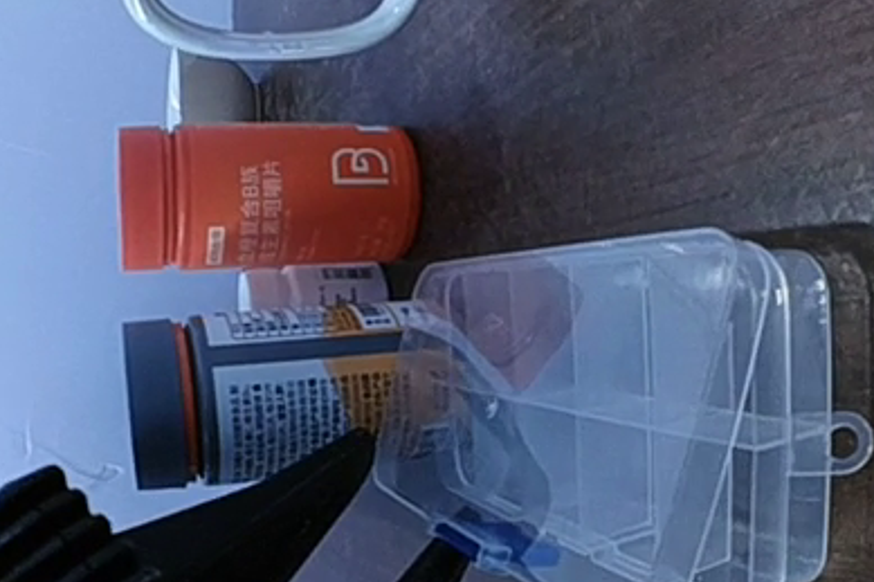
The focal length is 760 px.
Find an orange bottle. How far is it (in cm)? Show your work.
Position in the image: (214, 194)
Endpoints: (122, 200), (418, 190)
Size in the image = √((418 - 122)² + (200 - 190)²) = 296 px
True size ≈ 10.3 cm
Depth = focal length · true size / size in the image = 760 · 10.3 / 296 = 26.4 cm
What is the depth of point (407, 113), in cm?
28.2
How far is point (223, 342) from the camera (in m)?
0.21
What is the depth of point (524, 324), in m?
0.18
